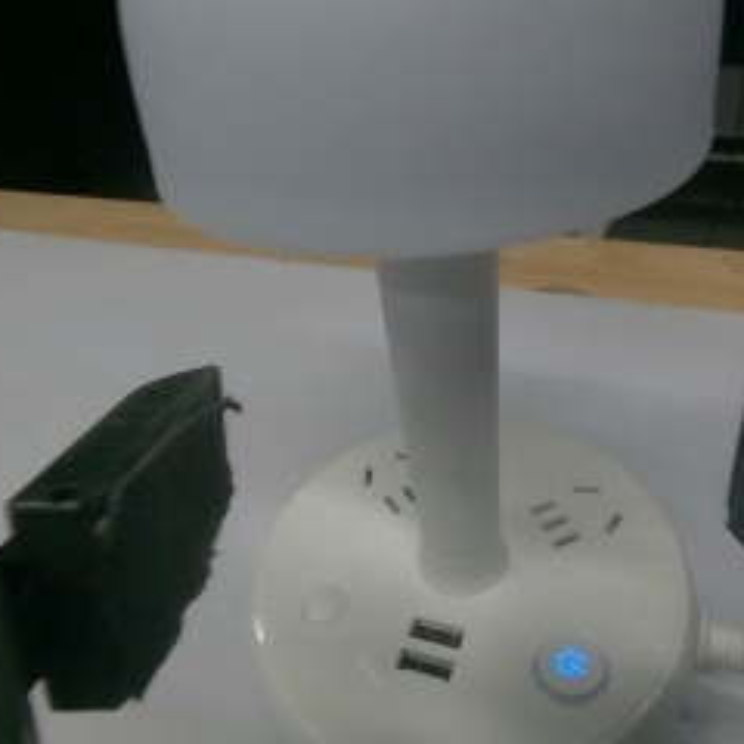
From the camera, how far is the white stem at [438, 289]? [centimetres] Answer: 12.4
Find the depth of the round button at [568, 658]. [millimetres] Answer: 155
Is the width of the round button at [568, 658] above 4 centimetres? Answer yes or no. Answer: no
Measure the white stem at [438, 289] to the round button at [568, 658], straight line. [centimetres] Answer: 9.2
